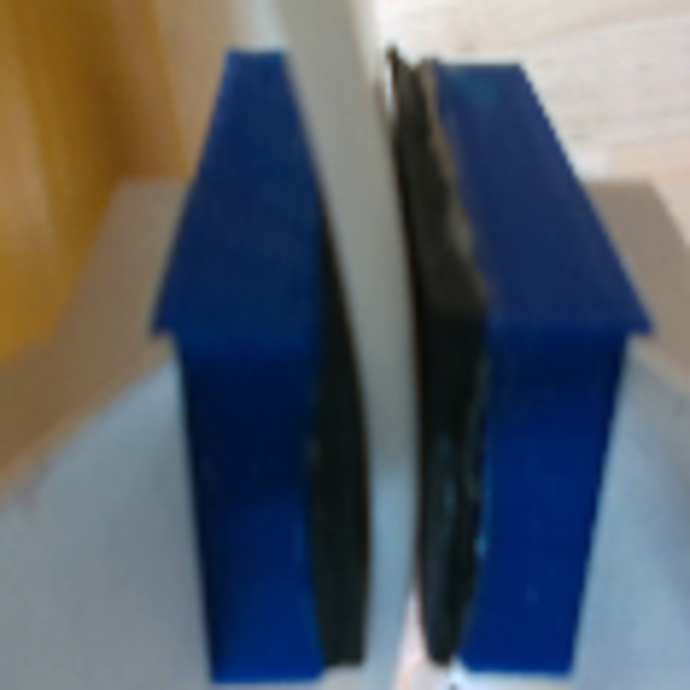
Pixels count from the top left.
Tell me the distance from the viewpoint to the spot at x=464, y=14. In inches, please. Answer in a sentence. In camera coordinates, the spot at x=464, y=14 has a depth of 9.1 inches.
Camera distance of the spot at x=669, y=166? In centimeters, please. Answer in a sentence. The estimated depth of the spot at x=669, y=166 from the camera is 24.2 centimeters.
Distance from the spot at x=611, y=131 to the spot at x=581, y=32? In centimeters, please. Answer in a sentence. The vector from the spot at x=581, y=32 to the spot at x=611, y=131 has a length of 2.7 centimeters.
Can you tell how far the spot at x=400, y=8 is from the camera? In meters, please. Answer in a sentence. The distance between the lens and the spot at x=400, y=8 is 0.234 meters.
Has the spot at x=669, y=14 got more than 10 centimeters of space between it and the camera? yes
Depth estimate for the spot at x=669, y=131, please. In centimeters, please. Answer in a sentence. The spot at x=669, y=131 is at a depth of 23.7 centimeters.
